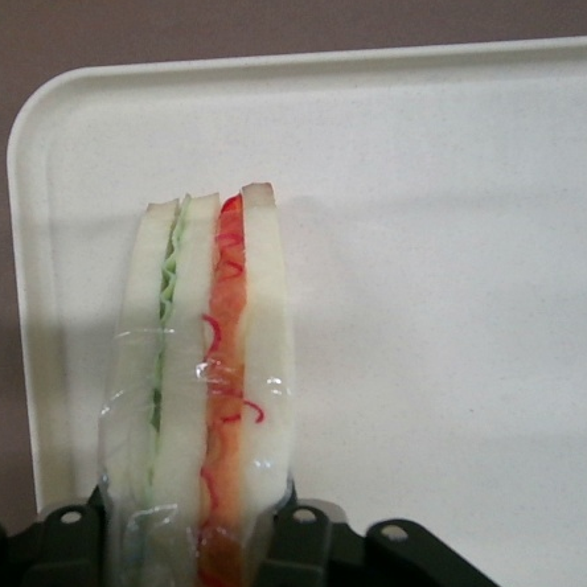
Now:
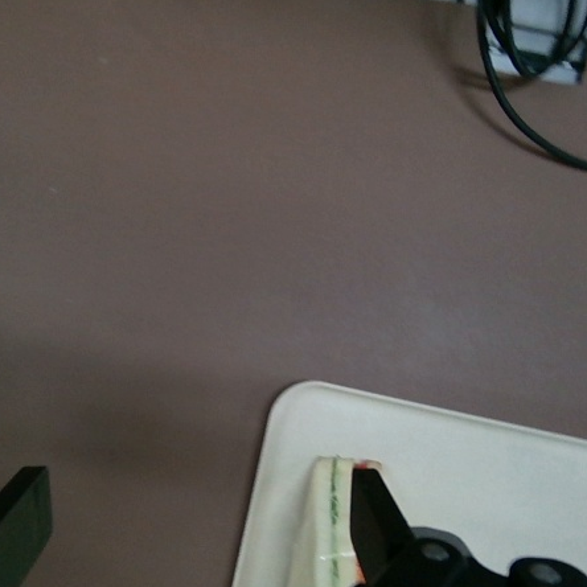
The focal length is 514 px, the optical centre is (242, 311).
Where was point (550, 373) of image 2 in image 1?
out of view
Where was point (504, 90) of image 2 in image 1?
out of view
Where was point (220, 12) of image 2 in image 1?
out of view
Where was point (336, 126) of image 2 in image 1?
out of view
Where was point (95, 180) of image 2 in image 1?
out of view
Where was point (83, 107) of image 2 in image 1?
out of view
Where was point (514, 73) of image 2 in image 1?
out of view
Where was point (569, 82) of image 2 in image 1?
out of view
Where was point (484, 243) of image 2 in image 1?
out of view
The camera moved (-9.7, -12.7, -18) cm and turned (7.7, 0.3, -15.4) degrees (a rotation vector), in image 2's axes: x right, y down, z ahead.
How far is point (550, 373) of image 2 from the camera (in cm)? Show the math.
Match in image 1: out of view, so can't triangulate
Depth by eye ≈ 38.5 cm
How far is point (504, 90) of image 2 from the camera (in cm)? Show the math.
Match in image 1: out of view, so can't triangulate
Depth by eye ≈ 40.0 cm
